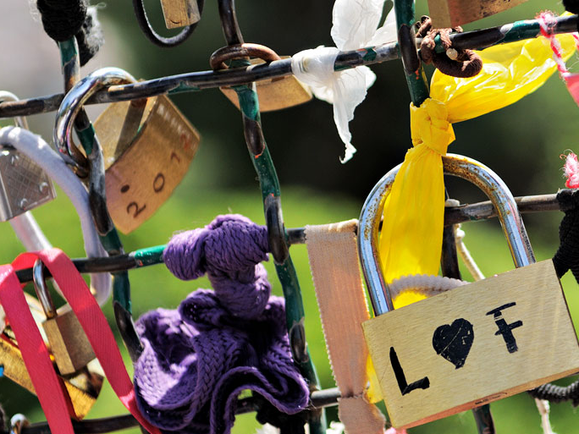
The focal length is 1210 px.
The photo places the engraved padlock at (467,321) at a depth of 316mm.
The Euclidean distance from the silver padlock at (9,170) to the yellow plastic bag at (435,138) measures 137mm.
Going straight from the white string at (68,188) to the purple knitted knot at (212,368) covers 75mm.
Relative to the camera, the purple knitted knot at (212,368) sits at a depth of 353mm.
The photo places the yellow plastic bag at (435,138) at a depth of 332mm.
The range from the camera to the white string at (68,188) is 376mm.
